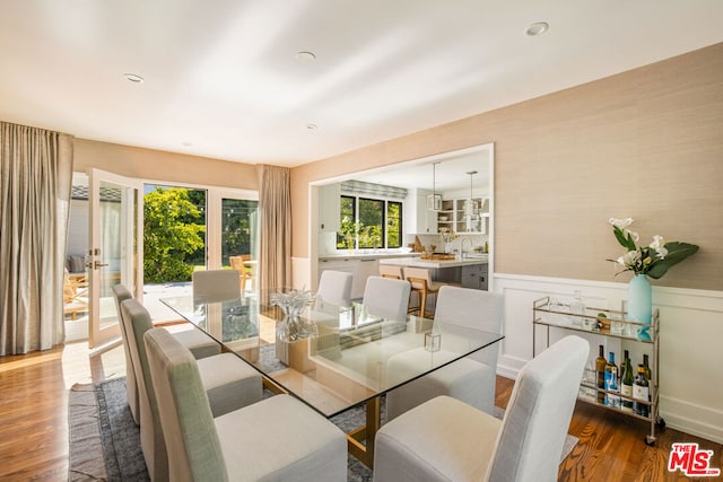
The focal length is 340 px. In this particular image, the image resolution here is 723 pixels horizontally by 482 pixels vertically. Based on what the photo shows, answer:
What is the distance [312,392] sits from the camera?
4.36 feet

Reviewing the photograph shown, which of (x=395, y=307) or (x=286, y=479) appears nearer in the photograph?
(x=286, y=479)

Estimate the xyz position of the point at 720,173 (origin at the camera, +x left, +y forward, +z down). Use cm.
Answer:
(-220, 208, -42)

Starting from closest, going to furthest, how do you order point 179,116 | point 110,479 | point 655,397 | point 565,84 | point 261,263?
point 110,479 < point 655,397 < point 565,84 < point 179,116 < point 261,263

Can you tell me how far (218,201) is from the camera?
517 cm

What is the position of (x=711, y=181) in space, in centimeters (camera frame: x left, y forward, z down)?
(-218, 211, -37)

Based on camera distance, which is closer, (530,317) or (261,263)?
(530,317)

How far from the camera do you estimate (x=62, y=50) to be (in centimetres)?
215

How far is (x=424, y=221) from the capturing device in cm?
791

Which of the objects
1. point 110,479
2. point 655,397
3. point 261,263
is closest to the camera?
point 110,479

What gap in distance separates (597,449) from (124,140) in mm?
5431

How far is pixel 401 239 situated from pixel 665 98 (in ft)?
18.9

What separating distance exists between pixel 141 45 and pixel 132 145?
2821 mm

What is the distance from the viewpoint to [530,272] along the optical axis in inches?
115

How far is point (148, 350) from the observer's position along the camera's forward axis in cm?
109

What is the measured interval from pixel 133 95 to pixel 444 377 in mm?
3232

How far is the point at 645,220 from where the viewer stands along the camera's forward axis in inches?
92.5

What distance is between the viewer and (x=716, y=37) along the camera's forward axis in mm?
2023

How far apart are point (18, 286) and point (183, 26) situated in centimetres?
355

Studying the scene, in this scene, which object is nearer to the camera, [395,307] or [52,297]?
[395,307]

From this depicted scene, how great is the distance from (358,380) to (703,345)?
2.30 meters

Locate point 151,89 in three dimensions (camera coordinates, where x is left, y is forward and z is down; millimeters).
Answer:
(1692, 2730, -1222)

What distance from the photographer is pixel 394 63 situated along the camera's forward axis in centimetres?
232
